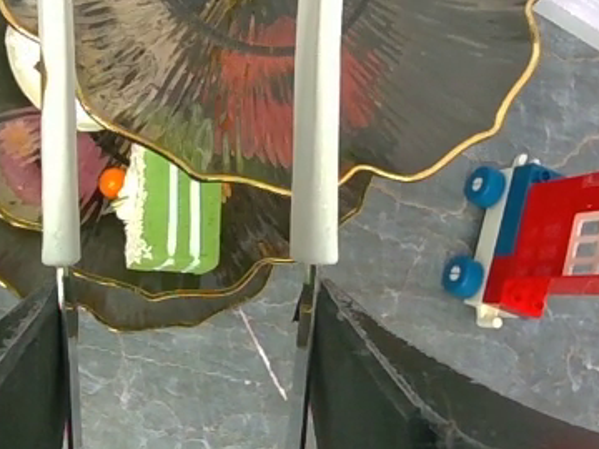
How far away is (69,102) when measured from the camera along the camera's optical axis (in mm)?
121

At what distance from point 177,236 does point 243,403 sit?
193mm

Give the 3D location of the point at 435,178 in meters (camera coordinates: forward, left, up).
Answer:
(0.515, -0.091, 0.032)

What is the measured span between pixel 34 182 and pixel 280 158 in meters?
0.220

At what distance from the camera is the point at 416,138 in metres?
0.207

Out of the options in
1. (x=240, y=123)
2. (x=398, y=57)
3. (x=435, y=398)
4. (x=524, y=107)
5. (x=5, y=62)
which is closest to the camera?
(x=435, y=398)

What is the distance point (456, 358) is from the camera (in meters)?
0.508

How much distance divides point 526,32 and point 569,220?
243mm

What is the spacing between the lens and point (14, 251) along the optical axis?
375 millimetres

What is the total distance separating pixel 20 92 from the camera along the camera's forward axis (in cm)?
28.7

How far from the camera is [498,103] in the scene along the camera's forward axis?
8.46 inches

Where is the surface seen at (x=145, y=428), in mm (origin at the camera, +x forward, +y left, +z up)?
(423, 92, -122)

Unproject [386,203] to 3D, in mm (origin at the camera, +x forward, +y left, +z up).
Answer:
(499, -57, 14)

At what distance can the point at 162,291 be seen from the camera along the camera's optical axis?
0.302m

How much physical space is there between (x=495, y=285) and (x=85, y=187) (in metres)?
0.288

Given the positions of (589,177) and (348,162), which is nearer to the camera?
(348,162)

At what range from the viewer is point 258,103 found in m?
0.203

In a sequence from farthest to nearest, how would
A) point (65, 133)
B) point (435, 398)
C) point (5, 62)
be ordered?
point (5, 62), point (65, 133), point (435, 398)

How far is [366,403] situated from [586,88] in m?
0.535

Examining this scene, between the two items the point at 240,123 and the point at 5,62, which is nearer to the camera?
the point at 240,123

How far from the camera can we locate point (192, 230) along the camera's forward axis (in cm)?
28.9

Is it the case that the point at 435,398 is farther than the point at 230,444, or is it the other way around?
the point at 230,444

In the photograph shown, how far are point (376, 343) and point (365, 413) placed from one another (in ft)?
0.045
